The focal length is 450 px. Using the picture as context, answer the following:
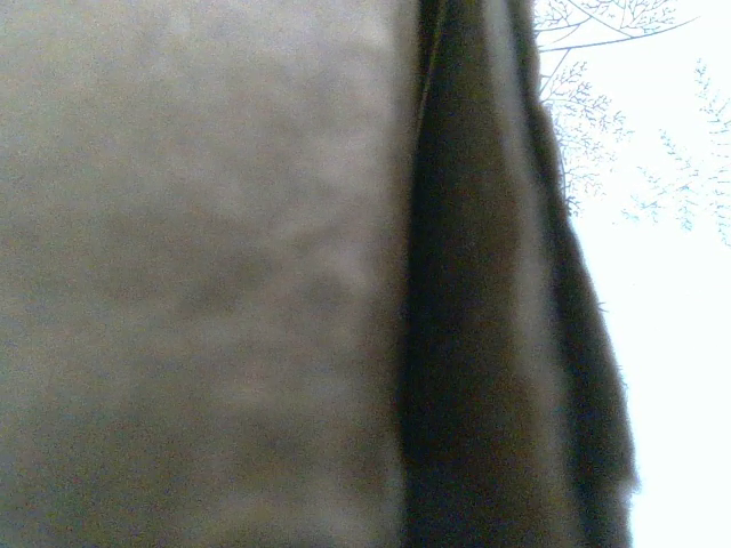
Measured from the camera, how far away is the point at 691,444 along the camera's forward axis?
0.17 metres

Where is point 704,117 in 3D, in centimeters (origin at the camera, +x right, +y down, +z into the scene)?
(10.4, -4.9, 13.7)

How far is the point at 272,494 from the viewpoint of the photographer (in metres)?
0.07

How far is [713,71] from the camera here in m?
0.13

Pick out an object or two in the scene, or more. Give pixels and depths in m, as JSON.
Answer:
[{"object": "tablecloth", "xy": [663, 228], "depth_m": 0.146}]

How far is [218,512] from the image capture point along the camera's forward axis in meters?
0.06

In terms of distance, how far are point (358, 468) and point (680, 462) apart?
0.16 m

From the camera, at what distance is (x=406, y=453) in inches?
2.98

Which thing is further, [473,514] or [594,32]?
[594,32]

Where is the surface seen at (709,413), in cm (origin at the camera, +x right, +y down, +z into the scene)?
(12.5, 5.1, 16.1)

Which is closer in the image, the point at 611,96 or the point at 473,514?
the point at 473,514

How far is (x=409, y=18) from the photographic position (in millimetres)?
137

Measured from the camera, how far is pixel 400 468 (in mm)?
71

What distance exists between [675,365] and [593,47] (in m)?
0.11

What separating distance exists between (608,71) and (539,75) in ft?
0.07

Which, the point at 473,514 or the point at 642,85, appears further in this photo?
the point at 642,85

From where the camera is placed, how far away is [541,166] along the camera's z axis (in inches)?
5.63

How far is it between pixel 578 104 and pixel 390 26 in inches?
2.50
